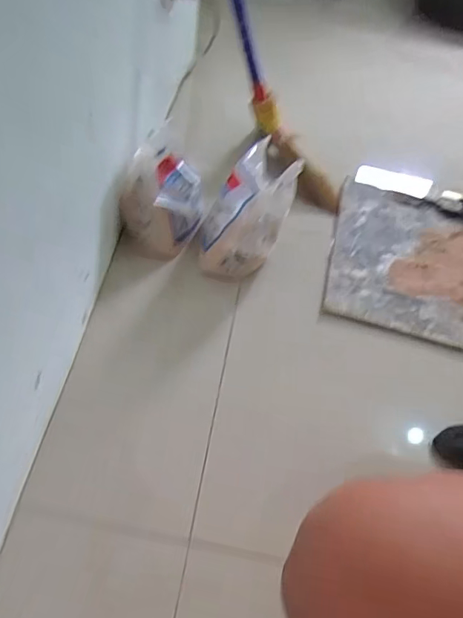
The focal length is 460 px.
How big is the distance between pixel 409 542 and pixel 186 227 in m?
0.663

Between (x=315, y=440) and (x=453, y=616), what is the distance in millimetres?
456

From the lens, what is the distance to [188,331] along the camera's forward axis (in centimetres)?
73.4

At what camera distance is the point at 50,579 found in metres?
0.523

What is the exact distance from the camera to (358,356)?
753 millimetres

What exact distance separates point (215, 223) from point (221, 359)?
9.08 inches

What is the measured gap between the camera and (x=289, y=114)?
1.666 meters

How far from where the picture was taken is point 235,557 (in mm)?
535

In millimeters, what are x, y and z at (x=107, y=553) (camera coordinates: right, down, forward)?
(-144, 283, 539)

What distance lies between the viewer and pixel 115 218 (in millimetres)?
748

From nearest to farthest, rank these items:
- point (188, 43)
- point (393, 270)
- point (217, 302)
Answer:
1. point (217, 302)
2. point (393, 270)
3. point (188, 43)

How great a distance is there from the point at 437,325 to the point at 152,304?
48.4 centimetres

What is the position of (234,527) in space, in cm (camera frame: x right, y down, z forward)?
(0.4, 26.3, 56.1)

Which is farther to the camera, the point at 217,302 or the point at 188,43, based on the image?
the point at 188,43

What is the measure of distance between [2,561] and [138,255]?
0.483 meters

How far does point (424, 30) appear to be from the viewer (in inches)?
68.08

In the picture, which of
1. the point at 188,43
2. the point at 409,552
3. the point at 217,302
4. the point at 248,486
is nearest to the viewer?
the point at 409,552

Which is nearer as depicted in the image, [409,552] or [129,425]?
[409,552]

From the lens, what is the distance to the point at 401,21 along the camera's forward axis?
189.7 cm

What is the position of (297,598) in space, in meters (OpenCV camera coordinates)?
(0.036, 0.159, 0.256)

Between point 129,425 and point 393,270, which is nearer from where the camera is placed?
point 129,425

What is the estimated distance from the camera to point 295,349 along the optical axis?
750mm

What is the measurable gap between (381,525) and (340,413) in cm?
46.2
